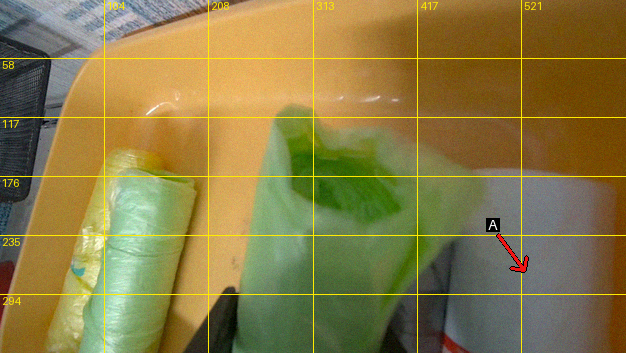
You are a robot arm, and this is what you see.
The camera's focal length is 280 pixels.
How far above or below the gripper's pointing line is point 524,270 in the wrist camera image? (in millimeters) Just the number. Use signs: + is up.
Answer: 19
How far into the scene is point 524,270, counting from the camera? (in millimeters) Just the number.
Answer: 85
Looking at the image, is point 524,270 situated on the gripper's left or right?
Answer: right
